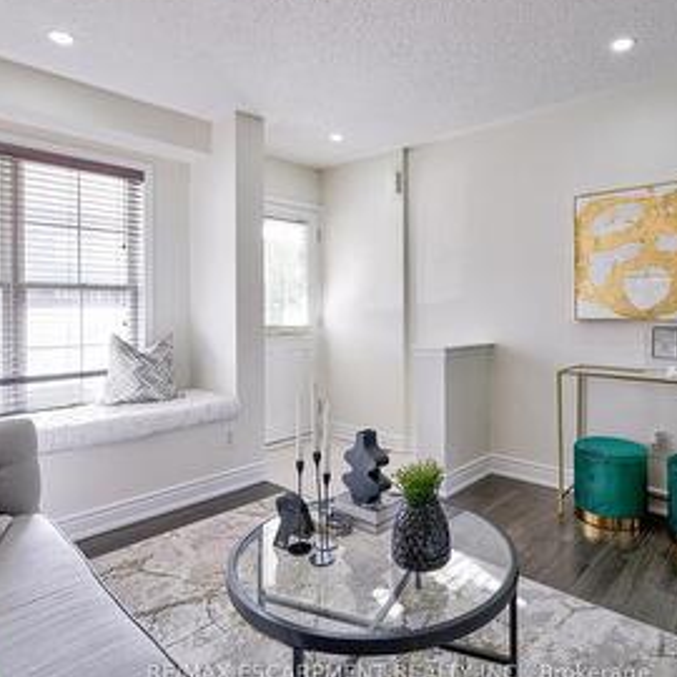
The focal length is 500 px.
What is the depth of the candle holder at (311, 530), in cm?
169.3
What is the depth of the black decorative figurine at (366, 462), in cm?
186.6
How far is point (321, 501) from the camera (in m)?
1.70
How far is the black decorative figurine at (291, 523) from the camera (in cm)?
169.4
